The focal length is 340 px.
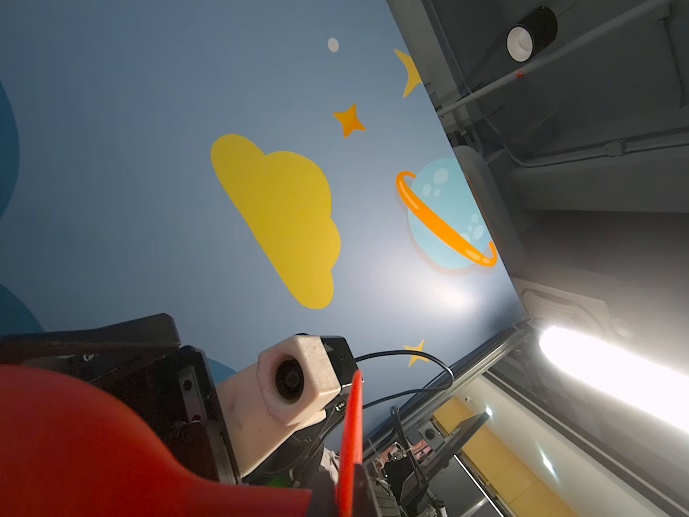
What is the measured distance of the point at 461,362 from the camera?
2.675 feet

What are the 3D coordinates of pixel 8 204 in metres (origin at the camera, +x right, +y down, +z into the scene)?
(-0.549, -0.081, 0.561)

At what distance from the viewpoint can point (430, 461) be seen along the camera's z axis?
678mm

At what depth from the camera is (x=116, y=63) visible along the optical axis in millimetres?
571

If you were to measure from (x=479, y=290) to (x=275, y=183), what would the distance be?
0.515 metres

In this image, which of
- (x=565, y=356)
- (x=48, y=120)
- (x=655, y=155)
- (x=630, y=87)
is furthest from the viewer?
(x=630, y=87)

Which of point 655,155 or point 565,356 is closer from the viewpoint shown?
point 565,356

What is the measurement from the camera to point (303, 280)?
0.701 metres

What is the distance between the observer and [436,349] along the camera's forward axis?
0.806m

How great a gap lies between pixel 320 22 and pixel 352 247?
37.9 centimetres

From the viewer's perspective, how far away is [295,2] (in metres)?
0.623

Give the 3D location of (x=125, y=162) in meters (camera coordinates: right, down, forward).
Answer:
(-0.374, -0.150, 0.593)

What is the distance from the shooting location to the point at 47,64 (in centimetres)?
54.9

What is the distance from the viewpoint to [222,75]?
2.003 ft

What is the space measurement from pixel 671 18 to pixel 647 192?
0.844 meters

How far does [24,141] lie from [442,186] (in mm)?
742

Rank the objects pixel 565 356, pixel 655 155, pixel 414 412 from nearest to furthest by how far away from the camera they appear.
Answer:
pixel 565 356
pixel 414 412
pixel 655 155

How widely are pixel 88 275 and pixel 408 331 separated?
63.9cm

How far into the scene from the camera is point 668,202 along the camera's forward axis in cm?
183.2

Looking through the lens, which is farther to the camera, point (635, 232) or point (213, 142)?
point (635, 232)

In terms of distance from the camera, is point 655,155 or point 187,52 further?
point 655,155

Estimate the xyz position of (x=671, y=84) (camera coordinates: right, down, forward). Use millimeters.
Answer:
(1836, -905, 2065)

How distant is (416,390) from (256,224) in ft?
1.661
